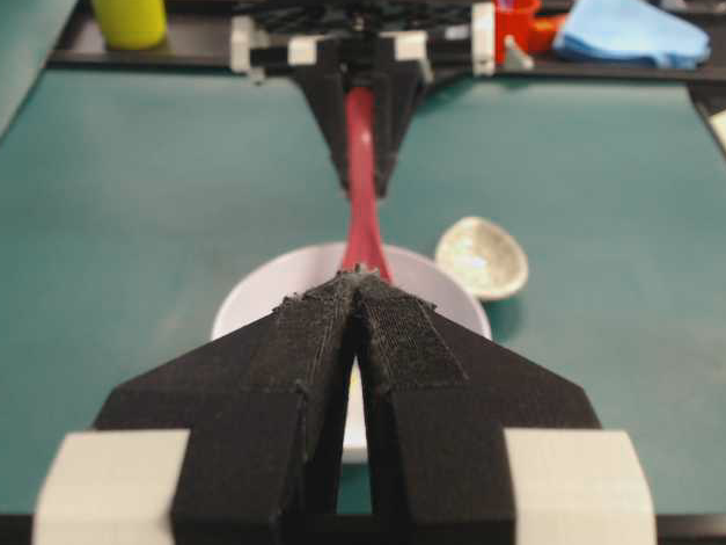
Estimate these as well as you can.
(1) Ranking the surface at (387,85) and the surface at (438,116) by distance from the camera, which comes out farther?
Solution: surface at (438,116)
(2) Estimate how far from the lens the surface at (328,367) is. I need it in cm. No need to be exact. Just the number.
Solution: 7
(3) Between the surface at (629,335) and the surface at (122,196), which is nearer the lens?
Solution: surface at (629,335)
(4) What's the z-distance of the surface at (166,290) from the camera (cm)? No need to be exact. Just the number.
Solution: 48
